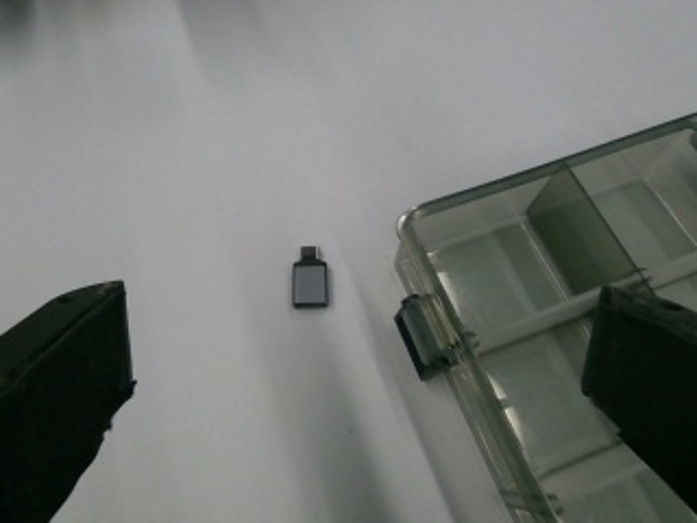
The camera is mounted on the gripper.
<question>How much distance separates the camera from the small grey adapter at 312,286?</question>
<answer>About 19.3 cm</answer>
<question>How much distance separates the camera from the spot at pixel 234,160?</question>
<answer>About 22.4 cm</answer>
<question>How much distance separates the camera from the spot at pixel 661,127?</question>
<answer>About 19.0 cm</answer>
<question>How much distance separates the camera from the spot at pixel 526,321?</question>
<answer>About 19.6 cm</answer>
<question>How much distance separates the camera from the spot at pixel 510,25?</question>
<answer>About 26.8 cm</answer>
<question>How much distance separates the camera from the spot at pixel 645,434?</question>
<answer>About 8.0 cm</answer>
